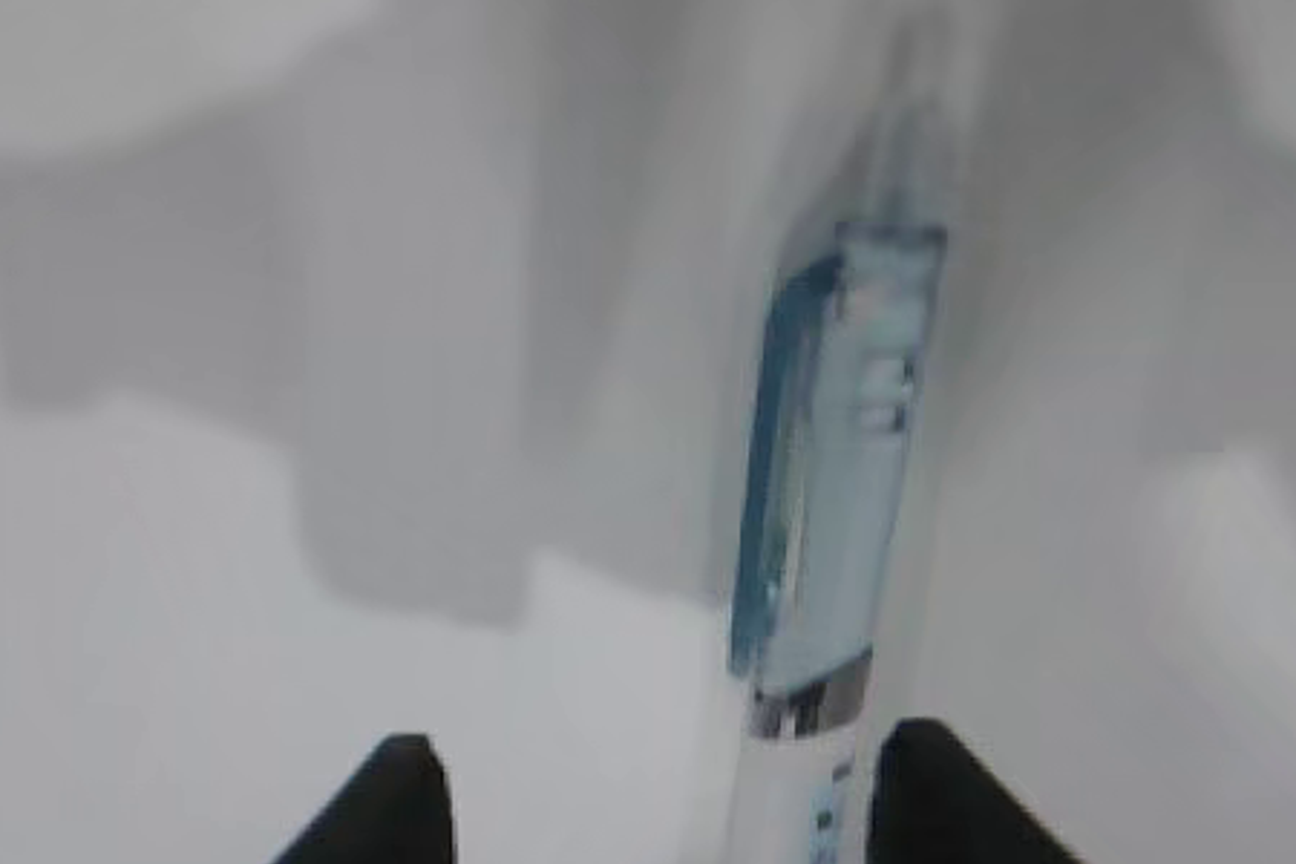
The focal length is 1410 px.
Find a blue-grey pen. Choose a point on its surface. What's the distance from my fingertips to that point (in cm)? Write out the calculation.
Where the fingertips would meet: pixel (663, 833), depth ~ 12.1 cm
Blue-grey pen: pixel (853, 318), depth ~ 13.2 cm
Ahead = object depth - fingertip depth = 13.2 - 12.1 = 1.1 cm
Right of the fingertips ~ 1.8 cm
Down from the fingertips ~ -4.6 cm
Total distance = sqrt(ahead**2 + right**2 + down**2) = sqrt(1.1**2 + 1.8**2 + (-4.6)**2) = 5.1 cm
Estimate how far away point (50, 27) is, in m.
0.134
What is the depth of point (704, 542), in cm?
14.6
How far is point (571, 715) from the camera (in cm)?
15.3
